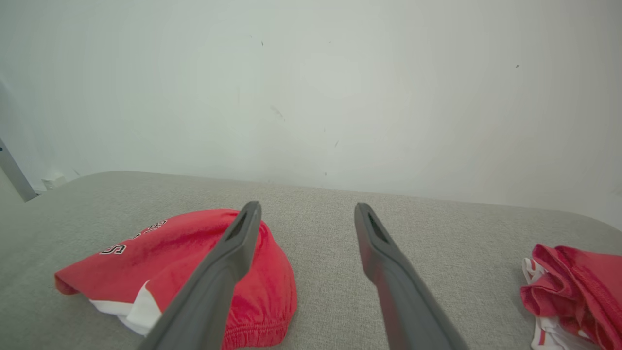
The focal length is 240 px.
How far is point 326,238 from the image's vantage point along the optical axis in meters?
0.30

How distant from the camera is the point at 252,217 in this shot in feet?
0.32

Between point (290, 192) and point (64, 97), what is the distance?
0.92 metres

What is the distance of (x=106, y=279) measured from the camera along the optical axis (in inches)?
7.62

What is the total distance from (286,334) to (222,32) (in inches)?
25.12

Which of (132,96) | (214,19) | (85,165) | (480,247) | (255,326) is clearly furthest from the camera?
(85,165)

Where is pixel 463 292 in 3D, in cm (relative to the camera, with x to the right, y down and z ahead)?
(15.2, 11.8, 22.9)

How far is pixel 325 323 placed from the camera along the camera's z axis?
0.20 m

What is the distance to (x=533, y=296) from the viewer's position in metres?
0.20

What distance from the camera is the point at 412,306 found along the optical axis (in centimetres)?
6.0

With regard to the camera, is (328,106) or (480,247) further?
(328,106)

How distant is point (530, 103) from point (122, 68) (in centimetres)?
105.2

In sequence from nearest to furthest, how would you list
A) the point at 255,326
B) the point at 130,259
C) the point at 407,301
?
the point at 407,301 < the point at 255,326 < the point at 130,259

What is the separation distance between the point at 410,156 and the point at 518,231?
326mm

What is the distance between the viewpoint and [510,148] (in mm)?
558

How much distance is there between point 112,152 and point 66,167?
299 millimetres

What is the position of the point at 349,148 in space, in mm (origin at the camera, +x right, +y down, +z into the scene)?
(109, -67, 645)

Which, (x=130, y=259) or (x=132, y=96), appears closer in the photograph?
(x=130, y=259)

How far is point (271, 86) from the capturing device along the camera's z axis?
0.61 m

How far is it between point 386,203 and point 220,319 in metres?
0.34

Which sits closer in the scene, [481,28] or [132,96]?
[481,28]

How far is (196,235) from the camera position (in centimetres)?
21.2

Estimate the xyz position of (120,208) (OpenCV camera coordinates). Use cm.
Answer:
(-29.2, 5.5, 36.5)
